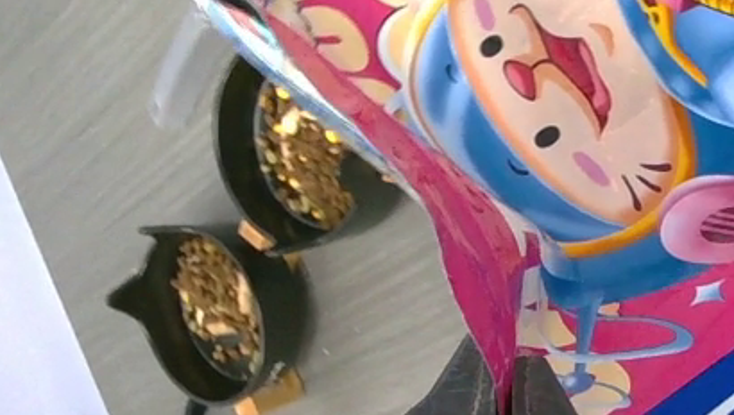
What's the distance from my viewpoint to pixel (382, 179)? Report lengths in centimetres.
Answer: Its depth is about 45.2 centimetres.
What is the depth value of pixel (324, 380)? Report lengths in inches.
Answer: About 22.2 inches.
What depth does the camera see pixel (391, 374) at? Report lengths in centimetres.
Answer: It's 52.4 centimetres away.
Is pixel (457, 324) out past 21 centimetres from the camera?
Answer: yes
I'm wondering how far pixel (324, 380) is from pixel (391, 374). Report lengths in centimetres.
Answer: Around 6.3 centimetres.
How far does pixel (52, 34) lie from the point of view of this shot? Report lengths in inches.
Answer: Maybe 28.1 inches.
